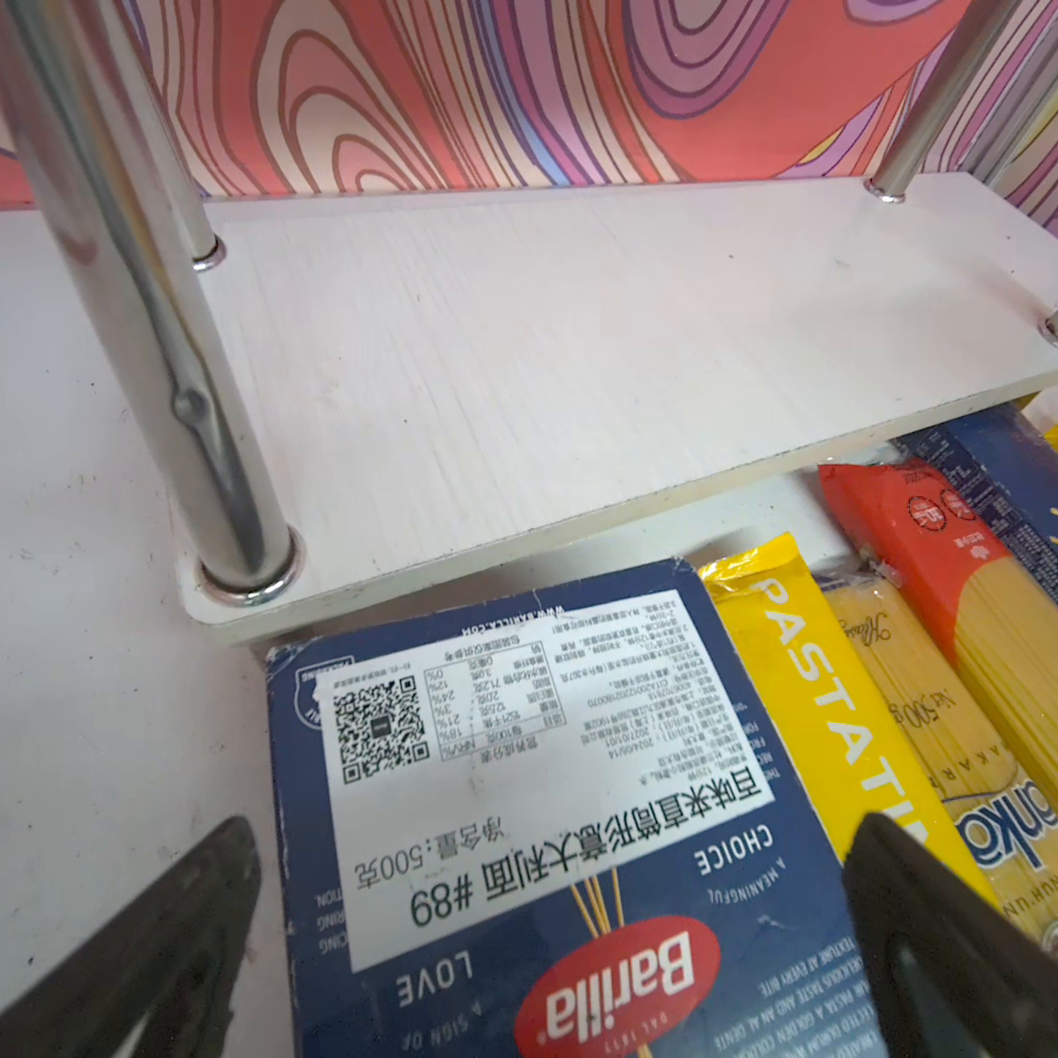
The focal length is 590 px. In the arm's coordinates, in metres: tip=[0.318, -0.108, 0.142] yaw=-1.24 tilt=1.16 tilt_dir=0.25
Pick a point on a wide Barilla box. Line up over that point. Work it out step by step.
Wide Barilla box: pixel (520, 823)
Spot straight below the gripper: (503, 911)
Gap right in the image ≈ 0.004 m
Gap up in the image ≈ 0.018 m
Image right, in the arm's axes = (cos(yaw), sin(yaw)) = (cos(-1.24), sin(-1.24)) = (0.325, -0.946)
Image up, in the arm's axes = (-sin(yaw), cos(yaw)) = (0.946, 0.325)
Move = gap right × image right + gap up × image up = 0.004 × (0.325, -0.946) + 0.018 × (0.946, 0.325) = (0.018, 0.002) m
Goal = tip + move = (0.318, -0.108) + (0.018, 0.002) = (0.336, -0.106) m
Distance to move = √(0.018² + 0.002²) = 0.018 m
Lined up already (within 0.02 m)? 0.018 < 0.02, so yes
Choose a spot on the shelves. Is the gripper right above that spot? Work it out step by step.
Shelves: pixel (567, 366)
Spot straight below the gripper: (503, 911)
Gap right in the image ≈ 0.021 m
Gap up in the image ≈ 0.199 m
Image right, in the arm's axes = (cos(yaw), sin(yaw)) = (cos(-1.24), sin(-1.24)) = (0.325, -0.946)
Image up, in the arm's axes = (-sin(yaw), cos(yaw)) = (0.946, 0.325)
Move = gap right × image right + gap up × image up = 0.021 × (0.325, -0.946) + 0.199 × (0.946, 0.325) = (0.195, 0.045) m
Goal = tip + move = (0.318, -0.108) + (0.195, 0.045) = (0.513, -0.063) m
Distance to move = √(0.195² + 0.045²) = 0.200 m
Lined up (within 0.02 m)? 0.200 ≥ 0.02, so no
